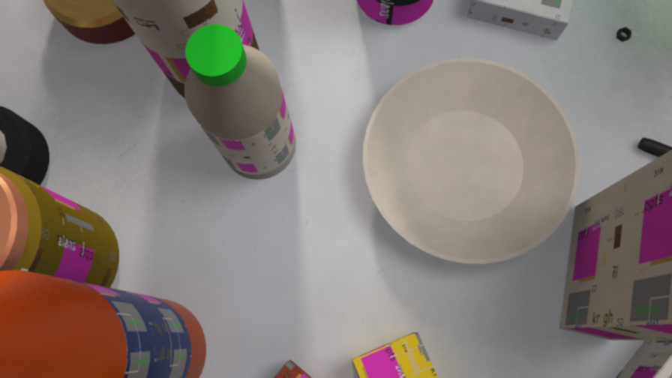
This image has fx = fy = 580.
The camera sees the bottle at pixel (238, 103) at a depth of 32.6 cm.
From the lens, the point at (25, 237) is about 30.8 cm away.
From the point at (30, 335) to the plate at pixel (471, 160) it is 32.1 cm.
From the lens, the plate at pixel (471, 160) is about 43.7 cm away.
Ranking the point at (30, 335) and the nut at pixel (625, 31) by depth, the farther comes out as the nut at pixel (625, 31).
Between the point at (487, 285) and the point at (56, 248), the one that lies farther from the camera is the point at (487, 285).
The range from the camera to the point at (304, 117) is 45.4 cm.
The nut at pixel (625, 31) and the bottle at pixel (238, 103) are 32.7 cm apart.
